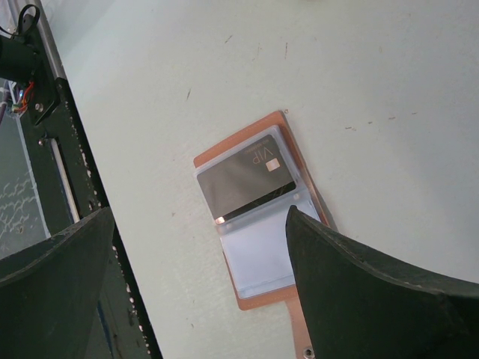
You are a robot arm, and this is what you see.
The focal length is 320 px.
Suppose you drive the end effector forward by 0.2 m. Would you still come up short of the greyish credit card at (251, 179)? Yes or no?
No

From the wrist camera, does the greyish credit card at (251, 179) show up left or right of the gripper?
right

